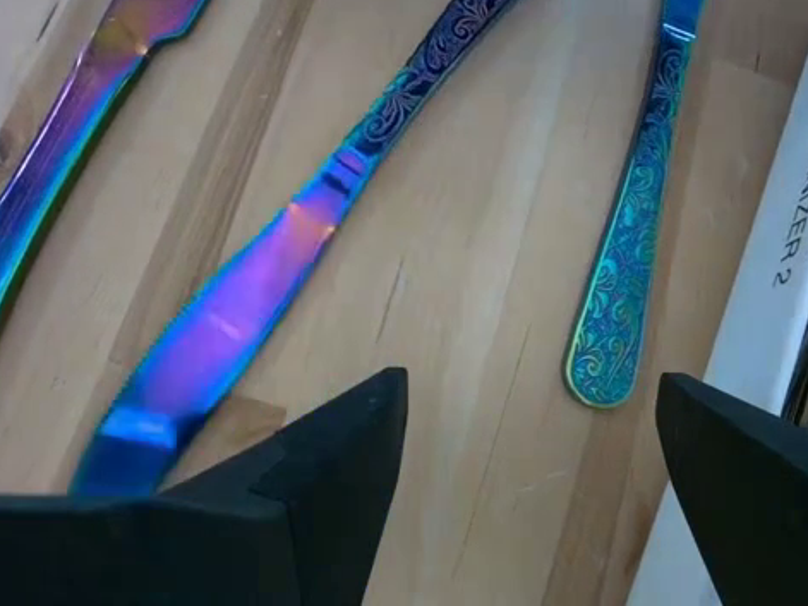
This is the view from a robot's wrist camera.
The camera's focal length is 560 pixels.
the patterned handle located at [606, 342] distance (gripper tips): 4.2 centimetres
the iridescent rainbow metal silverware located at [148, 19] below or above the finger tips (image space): above
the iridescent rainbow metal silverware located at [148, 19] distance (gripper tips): 13.7 centimetres
